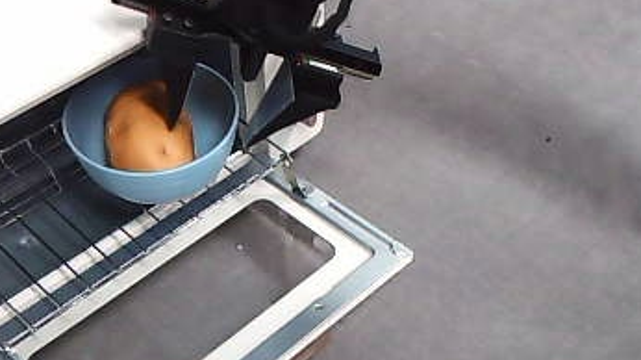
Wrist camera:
Who's closer to the camera, the table at (562, 177) or the potato at (144, 127)? The potato
I'm wondering whether the potato at (144, 127) is less wide than 5.7 inches. Yes or no? Yes
What's the spatial distance between the door at (198, 327) and the potato at (144, 127)? 6.0 inches
